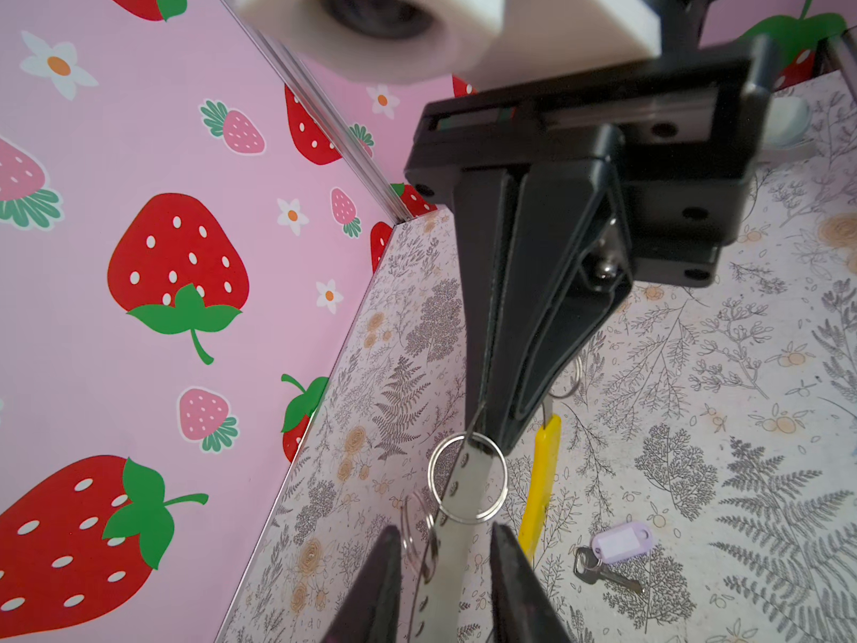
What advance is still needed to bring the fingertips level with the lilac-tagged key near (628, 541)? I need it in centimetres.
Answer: 13.3
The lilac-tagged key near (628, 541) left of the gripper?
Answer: No.
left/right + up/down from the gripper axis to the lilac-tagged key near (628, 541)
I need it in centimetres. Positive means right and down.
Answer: [15.4, 18.7]
